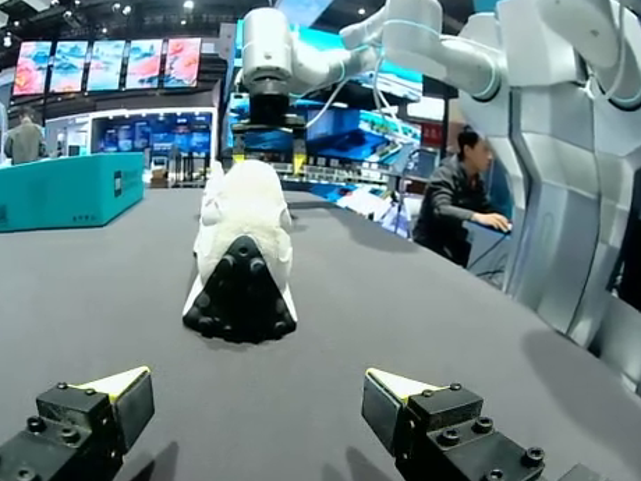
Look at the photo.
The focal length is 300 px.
Question: Estimate how far from the lens the point at <190, 470> is. Tell me briefly.
Answer: Depth: 94 millimeters.

Question: More than 300 millimeters between the camera and the point at <354, 260>?
Answer: Yes.

Question: Say which is more distant from the camera: the point at <333, 211> or the point at <78, 188>. Answer in a sentence.
Answer: The point at <333, 211> sits farther back.

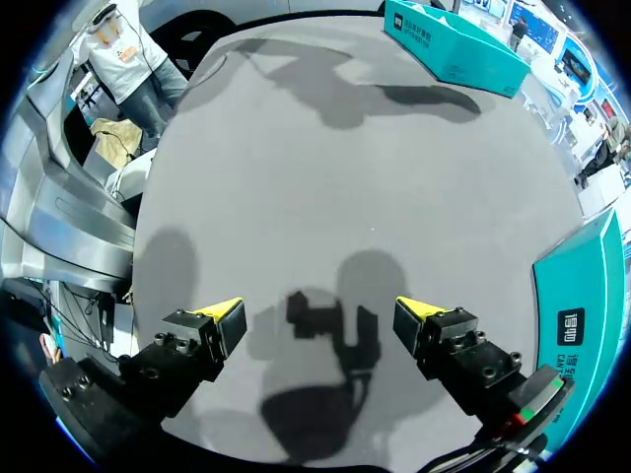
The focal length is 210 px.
Question: Estimate how far from the lens the point at <400, 286> is. Tell me briefly.
Answer: Depth: 203 millimeters.

Question: More than 690 millimeters between the camera and the point at <208, 126>?
Answer: No.

Question: Say which is more distant from the camera: the point at <222, 326> or the point at <243, 204>. Answer in a sentence.
Answer: The point at <243, 204> sits farther back.

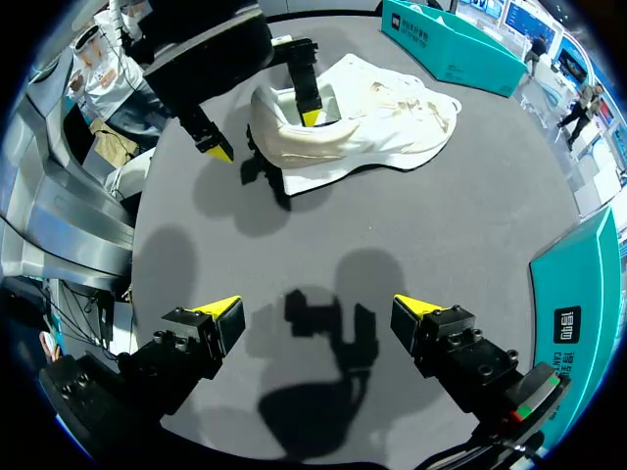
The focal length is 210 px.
Question: Estimate how far from the lens the point at <246, 290> is. Tell me briefly.
Answer: Depth: 212 millimeters.

Question: More than 400 millimeters between the camera and the point at <284, 311>?
Answer: No.

Question: Say which is more distant from the camera: the point at <327, 355> or the point at <216, 103>. Answer in a sentence.
Answer: The point at <216, 103> sits farther back.

